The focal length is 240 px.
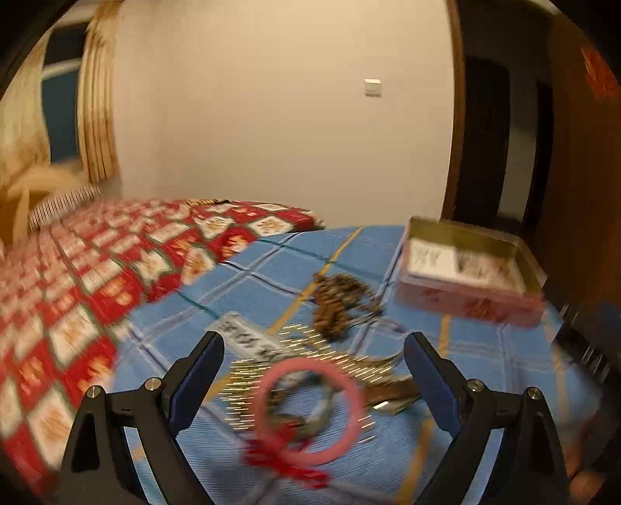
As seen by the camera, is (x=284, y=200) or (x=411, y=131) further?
(x=284, y=200)

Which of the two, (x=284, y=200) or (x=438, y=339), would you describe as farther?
(x=284, y=200)

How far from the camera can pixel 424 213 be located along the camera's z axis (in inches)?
48.12

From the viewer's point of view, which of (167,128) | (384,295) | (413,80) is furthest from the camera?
(167,128)

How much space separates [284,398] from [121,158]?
230.0 centimetres

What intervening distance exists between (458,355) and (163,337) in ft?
0.877

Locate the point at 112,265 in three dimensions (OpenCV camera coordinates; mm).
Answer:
(-346, -4, 305)

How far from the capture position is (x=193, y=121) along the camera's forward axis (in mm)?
1357

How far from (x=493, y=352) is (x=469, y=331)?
1.44 inches

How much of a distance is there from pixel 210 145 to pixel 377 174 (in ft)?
3.819

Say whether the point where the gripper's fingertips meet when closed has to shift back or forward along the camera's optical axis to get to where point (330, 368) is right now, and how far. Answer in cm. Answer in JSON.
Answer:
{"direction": "forward", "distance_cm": 2.8}

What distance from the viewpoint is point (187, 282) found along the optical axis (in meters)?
0.284

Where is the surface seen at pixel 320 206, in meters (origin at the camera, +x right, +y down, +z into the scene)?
(0.044, -0.374, 1.425)

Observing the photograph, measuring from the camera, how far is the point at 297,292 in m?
0.262

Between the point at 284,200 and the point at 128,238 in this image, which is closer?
the point at 128,238

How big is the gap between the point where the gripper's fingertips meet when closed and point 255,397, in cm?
5.9

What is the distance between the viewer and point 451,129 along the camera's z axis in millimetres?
923

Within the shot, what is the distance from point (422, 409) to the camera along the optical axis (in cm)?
14.2

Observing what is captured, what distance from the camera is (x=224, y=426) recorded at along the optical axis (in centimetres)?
12.8

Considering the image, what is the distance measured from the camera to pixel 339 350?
19.8 cm

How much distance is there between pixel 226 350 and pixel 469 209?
3.036 meters

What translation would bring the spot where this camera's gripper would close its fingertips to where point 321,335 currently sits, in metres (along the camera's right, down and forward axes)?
(0.007, 0.022, 0.069)

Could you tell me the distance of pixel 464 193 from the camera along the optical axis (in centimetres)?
229.7

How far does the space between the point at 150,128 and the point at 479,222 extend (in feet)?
11.941

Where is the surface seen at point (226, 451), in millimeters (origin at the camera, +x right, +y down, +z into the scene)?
(-55, 117, 112)

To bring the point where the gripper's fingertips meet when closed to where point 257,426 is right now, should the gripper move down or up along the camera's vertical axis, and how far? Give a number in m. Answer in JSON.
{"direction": "down", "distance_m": 0.062}

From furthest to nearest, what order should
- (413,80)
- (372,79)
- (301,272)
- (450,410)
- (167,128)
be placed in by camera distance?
(167,128), (372,79), (413,80), (301,272), (450,410)
